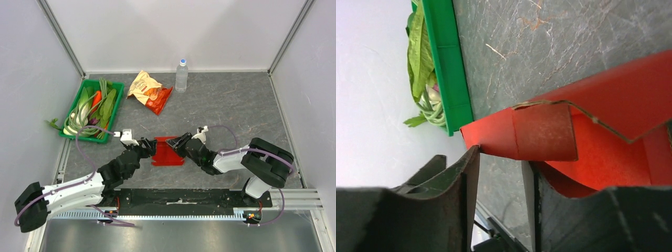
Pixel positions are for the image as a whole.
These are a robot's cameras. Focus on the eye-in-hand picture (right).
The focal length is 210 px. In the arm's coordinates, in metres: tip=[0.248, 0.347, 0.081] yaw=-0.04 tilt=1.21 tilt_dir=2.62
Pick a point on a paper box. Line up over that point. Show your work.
Paper box: at (543, 133)
Spot straight below the gripper: (499, 151)
Gap right in the picture ≈ 0.053 m
Gap up in the picture ≈ 0.039 m
Picture right, in the arm's axes = (cos(yaw), sin(yaw)) = (cos(-0.04), sin(-0.04)) = (0.999, -0.040)
Picture up, in the arm's axes = (-sin(yaw), cos(yaw)) = (0.040, 0.999)
Move = gap right * picture right + gap up * picture up = 0.053 * (0.999, -0.040) + 0.039 * (0.040, 0.999) = (0.055, 0.037) m
New position = tip + move = (0.248, 0.347) + (0.055, 0.037) = (0.303, 0.384) m
Length of the move = sqrt(0.055^2 + 0.037^2) = 0.066 m
Lined up before the move (within 0.02 m)? 0.066 >= 0.02, so no
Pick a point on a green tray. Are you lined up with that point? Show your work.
Green tray: at (443, 63)
Spot straight below the gripper: (499, 151)
Gap right in the picture ≈ -0.327 m
Gap up in the picture ≈ 0.022 m
Picture right, in the arm's axes = (cos(yaw), sin(yaw)) = (cos(-0.04), sin(-0.04)) = (0.999, -0.040)
Picture up, in the arm's axes = (-sin(yaw), cos(yaw)) = (0.040, 0.999)
Move = gap right * picture right + gap up * picture up = -0.327 * (0.999, -0.040) + 0.022 * (0.040, 0.999) = (-0.326, 0.035) m
New position = tip + move = (0.248, 0.347) + (-0.326, 0.035) = (-0.078, 0.382) m
Length of the move = sqrt((-0.326)^2 + 0.035^2) = 0.328 m
Lined up (within 0.02 m)? 0.328 >= 0.02, so no
